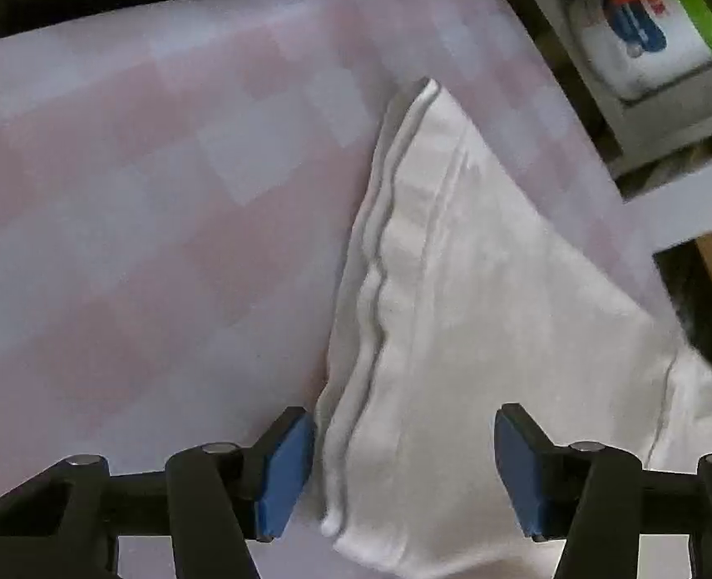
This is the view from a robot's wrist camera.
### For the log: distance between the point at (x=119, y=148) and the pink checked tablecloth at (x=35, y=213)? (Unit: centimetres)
3.0

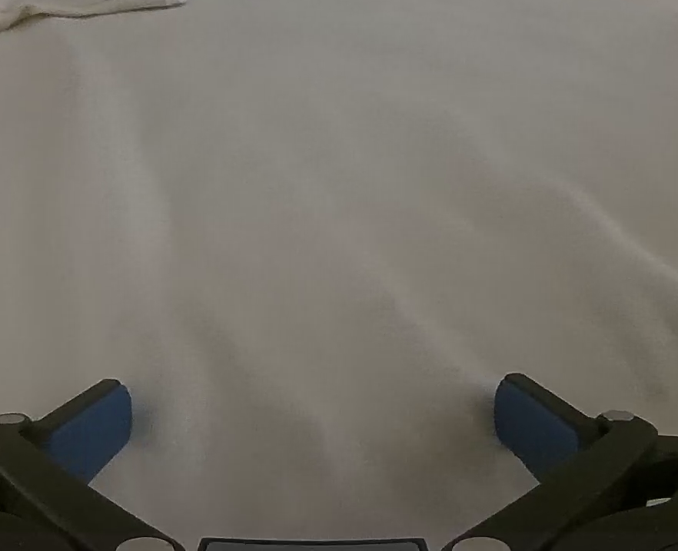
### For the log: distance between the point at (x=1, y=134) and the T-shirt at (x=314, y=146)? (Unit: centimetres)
13.9

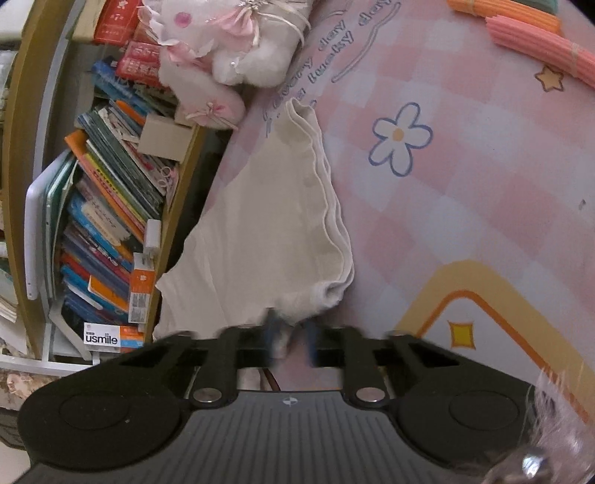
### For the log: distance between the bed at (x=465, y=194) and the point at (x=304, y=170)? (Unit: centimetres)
12.1

